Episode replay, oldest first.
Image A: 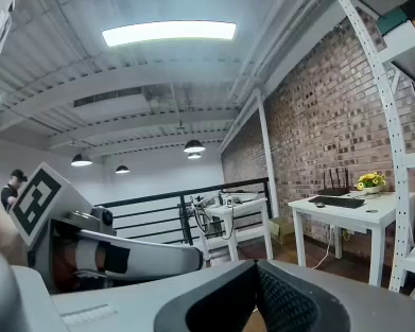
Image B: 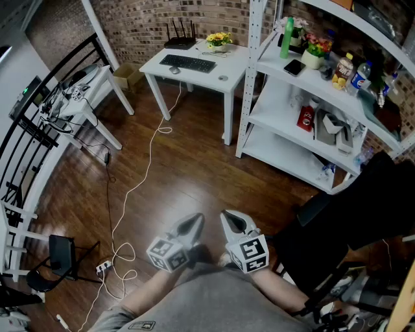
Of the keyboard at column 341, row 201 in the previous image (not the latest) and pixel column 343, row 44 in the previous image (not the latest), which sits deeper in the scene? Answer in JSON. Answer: {"answer": "pixel column 343, row 44 in the previous image (not the latest)"}
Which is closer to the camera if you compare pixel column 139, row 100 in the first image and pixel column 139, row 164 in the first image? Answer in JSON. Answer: {"answer": "pixel column 139, row 100 in the first image"}
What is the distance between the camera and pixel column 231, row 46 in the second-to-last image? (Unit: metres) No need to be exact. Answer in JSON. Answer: {"answer_m": 2.1}
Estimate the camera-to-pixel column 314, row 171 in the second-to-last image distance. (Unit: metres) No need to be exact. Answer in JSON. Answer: {"answer_m": 1.6}
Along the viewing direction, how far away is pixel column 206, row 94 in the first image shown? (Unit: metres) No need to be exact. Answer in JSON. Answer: {"answer_m": 3.5}
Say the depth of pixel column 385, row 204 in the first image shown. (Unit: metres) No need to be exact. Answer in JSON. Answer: {"answer_m": 0.5}
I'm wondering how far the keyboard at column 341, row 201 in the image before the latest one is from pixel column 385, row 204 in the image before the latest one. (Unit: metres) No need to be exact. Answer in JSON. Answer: {"answer_m": 0.3}
